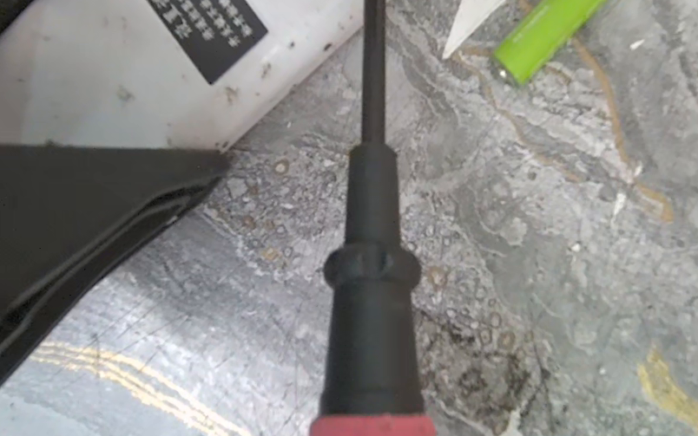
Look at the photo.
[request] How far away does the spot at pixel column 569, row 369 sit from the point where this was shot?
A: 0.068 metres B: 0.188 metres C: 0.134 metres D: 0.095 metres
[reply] C
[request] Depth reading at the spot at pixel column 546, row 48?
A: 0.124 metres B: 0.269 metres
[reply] A
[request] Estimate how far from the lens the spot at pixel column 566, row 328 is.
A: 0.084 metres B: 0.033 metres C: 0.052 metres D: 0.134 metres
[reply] D
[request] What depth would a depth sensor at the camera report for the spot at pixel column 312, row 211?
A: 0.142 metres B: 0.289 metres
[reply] A
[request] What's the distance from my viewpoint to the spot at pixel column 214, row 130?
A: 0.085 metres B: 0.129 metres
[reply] B
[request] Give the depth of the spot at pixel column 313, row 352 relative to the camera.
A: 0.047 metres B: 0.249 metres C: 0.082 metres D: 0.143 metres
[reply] D
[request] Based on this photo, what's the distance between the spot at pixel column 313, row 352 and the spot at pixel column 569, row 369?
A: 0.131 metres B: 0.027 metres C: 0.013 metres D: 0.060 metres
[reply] D
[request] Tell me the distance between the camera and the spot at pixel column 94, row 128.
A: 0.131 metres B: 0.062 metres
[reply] A
